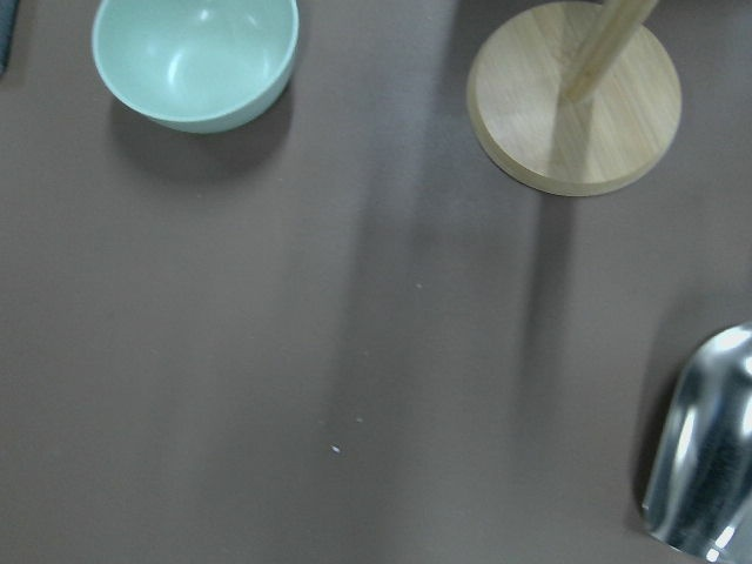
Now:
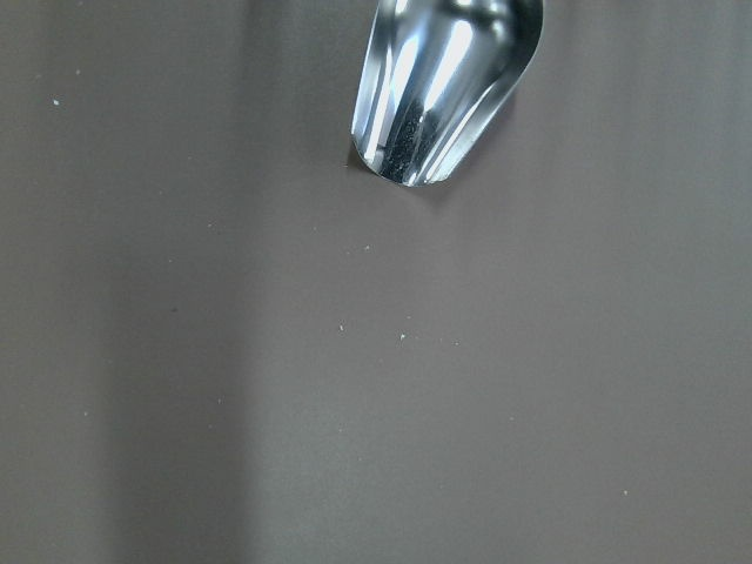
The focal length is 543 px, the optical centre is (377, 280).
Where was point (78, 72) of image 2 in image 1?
[366, 420]
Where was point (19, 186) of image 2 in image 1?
[301, 534]
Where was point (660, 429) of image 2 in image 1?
out of view
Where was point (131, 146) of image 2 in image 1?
[411, 497]
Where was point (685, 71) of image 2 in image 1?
out of view
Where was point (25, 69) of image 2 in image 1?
[317, 416]
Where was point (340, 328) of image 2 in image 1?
out of view
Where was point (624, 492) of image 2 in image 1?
out of view
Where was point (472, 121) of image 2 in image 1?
out of view
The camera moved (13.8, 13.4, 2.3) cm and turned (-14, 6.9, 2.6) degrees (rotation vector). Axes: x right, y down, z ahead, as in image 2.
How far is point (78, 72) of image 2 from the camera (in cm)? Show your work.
In image 1: (366, 420)
Lens distortion: small
Without the rotation = (366, 420) rotated by (14, -6.9, -2.6) degrees = (304, 287)
Shift in x = 304 - 78 = 226 px
Pixels from centre = 304 - 377 = -73 px
Depth = (focal length × move right - pixels from centre × move ahead) / shift = (543 × 13.8 - (-73) × 2.3) / 226 = (7493.4 - (-167.9)) / 226 = 7661.3 / 226 = 33.9 cm
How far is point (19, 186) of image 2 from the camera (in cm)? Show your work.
In image 1: (301, 534)
Lens distortion: small
Without the rotation = (301, 534) rotated by (14, -6.9, -2.6) degrees = (250, 394)
Shift in x = 250 - 19 = 231 px
Pixels from centre = 250 - 377 = -127 px
Depth = (focal length × move right - pixels from centre × move ahead) / shift = (543 × 13.8 - (-127) × 2.3) / 231 = (7493.4 - (-292.1)) / 231 = 7785.5 / 231 = 33.7 cm
